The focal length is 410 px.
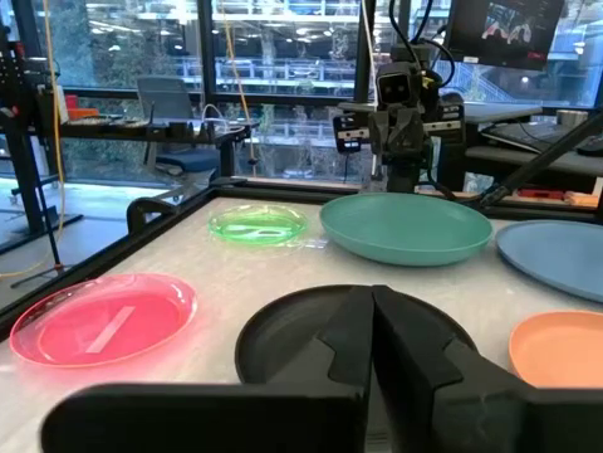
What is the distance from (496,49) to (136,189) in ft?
10.221

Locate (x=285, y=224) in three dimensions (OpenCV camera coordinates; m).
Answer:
(-0.024, -0.003, 0.653)

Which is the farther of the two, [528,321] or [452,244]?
[452,244]

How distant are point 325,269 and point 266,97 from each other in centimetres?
294.8

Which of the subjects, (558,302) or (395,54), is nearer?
(558,302)

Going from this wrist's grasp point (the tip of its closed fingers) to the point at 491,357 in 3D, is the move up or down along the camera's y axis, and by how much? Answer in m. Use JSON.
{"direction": "down", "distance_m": 0.099}

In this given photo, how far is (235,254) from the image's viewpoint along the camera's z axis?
0.556m

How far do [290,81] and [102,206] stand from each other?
1747 millimetres

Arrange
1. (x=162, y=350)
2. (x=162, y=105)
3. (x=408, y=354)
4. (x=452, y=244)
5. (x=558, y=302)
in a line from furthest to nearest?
1. (x=162, y=105)
2. (x=452, y=244)
3. (x=558, y=302)
4. (x=162, y=350)
5. (x=408, y=354)

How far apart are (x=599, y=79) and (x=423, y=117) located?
326.1 cm

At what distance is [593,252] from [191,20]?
3379 millimetres

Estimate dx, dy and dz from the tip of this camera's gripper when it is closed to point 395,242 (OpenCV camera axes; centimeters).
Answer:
(12.3, 0.3, 49.4)

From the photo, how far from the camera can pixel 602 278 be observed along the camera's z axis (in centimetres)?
48.0

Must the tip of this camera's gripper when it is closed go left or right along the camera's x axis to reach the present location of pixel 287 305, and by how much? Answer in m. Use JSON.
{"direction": "left", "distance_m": 0.031}

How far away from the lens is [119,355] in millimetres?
360

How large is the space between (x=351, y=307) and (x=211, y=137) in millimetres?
2030

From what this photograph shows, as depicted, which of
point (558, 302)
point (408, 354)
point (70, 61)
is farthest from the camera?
point (70, 61)

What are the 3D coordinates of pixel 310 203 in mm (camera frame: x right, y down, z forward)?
(19, -43, 763)

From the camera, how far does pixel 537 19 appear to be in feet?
3.544

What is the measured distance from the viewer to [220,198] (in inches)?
31.23

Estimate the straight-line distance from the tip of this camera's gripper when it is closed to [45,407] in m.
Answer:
0.309

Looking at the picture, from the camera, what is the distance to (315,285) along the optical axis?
48.2 centimetres

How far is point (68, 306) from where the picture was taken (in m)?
0.428

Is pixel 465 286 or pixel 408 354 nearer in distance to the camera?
pixel 408 354

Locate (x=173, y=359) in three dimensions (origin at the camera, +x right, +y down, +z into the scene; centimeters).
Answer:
(-11.0, 11.5, 35.8)

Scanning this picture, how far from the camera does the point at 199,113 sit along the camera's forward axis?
11.178 feet

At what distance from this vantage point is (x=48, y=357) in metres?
0.357
